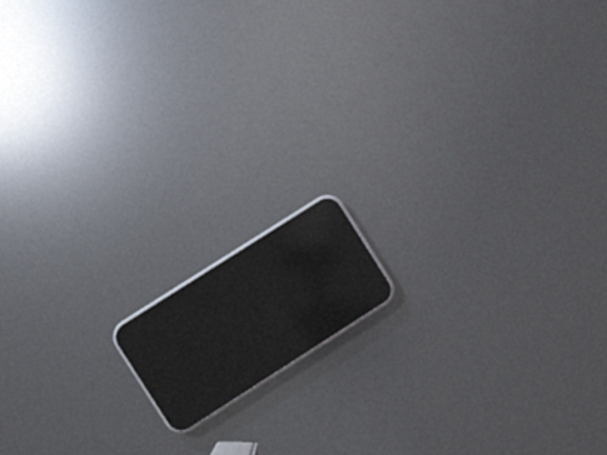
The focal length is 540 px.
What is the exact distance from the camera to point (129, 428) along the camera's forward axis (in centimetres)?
29.4

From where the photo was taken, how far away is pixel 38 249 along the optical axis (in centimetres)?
30.0

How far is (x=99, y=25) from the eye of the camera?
1.007ft

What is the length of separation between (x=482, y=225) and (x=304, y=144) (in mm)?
109

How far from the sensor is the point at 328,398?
0.294 meters

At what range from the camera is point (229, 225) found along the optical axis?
30.0 centimetres

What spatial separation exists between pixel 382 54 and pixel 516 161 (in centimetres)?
9.6

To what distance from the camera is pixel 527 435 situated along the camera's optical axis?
0.955 feet

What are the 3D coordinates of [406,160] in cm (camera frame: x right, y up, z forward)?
(5.7, 3.7, 30.1)

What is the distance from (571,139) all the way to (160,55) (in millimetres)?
233

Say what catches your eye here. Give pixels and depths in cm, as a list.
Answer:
- phone (253, 314): 28.9 cm

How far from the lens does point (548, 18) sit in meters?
0.305

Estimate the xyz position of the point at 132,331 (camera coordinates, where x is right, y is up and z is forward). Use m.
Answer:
(-0.090, -0.055, 0.289)

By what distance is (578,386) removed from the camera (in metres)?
0.292
